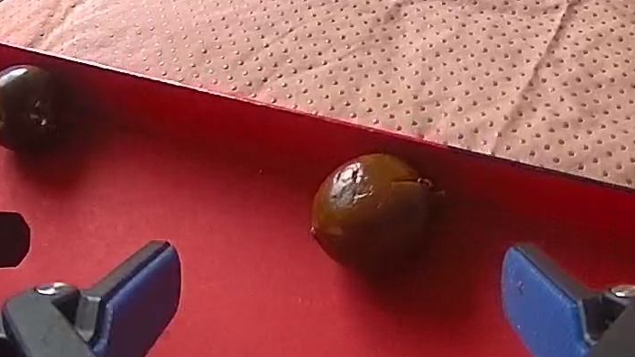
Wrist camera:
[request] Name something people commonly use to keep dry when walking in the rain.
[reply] An umbrella
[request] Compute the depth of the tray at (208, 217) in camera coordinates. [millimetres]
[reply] 246 mm, roughly.
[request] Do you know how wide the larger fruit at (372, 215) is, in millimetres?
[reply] Looks like 36 mm.
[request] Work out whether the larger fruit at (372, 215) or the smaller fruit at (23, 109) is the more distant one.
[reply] Probably the smaller fruit.
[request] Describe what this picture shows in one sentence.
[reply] Two shiny, dark, rounded fruit-like objects sit on a red surface with a raised edge, with blue-tipped gripper fingers in the foreground and a dotted pinkish material behind.
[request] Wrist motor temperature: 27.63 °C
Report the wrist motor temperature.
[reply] The wrist motor temperature is 27.63 °C.
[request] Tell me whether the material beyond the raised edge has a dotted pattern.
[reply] Yes, it is covered in small dots.
